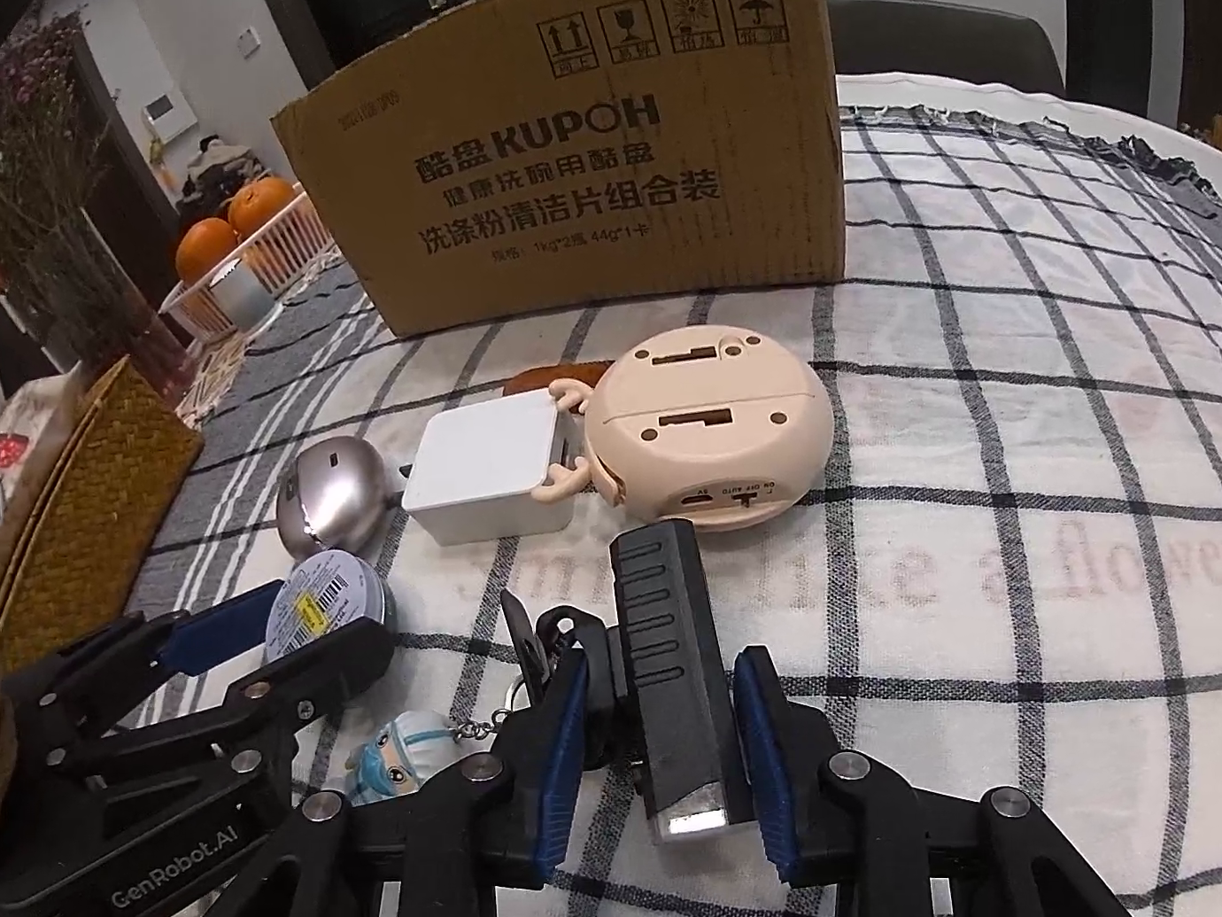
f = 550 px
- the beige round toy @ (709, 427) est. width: 6.7 cm
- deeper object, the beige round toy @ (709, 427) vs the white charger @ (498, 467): The white charger
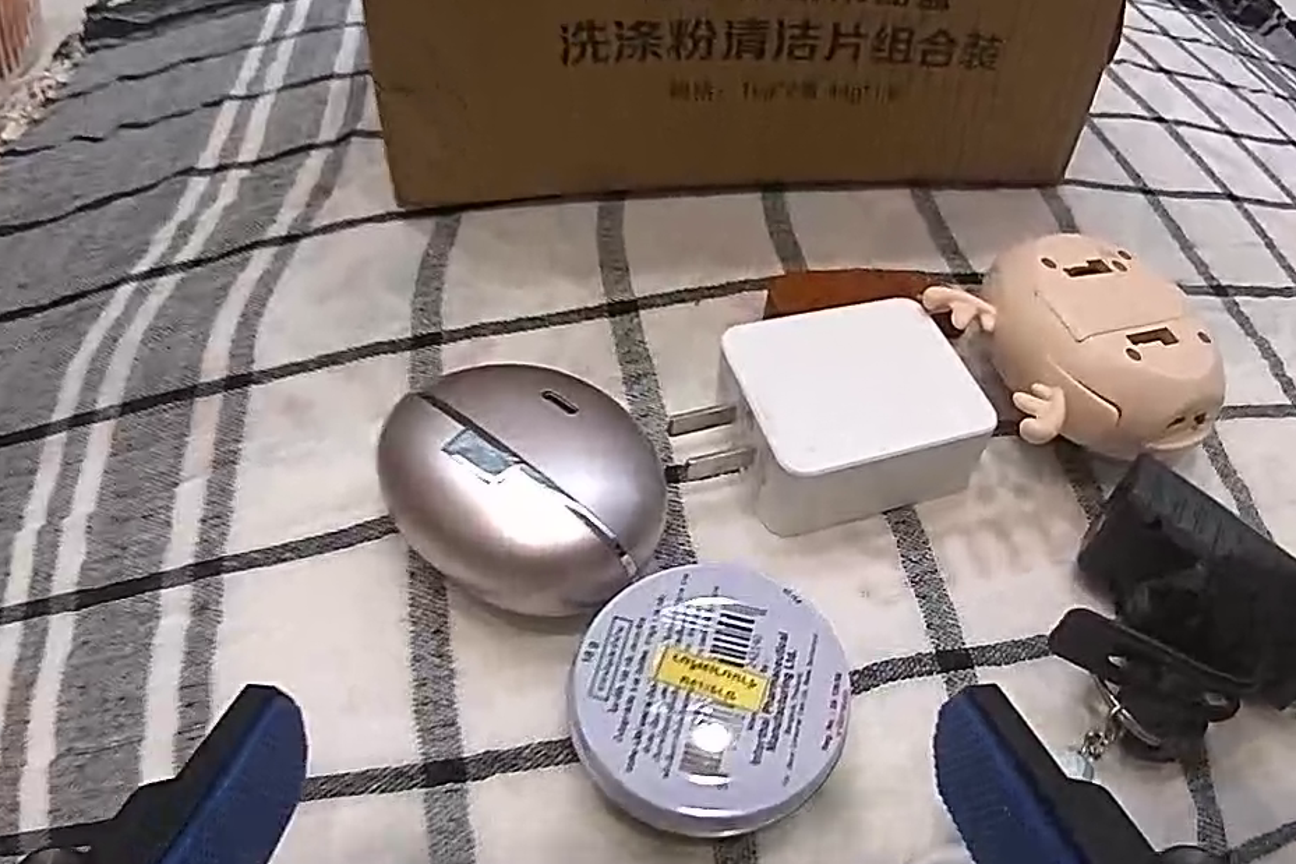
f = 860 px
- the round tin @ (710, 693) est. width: 4.8 cm
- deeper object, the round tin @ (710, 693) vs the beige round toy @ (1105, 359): The beige round toy
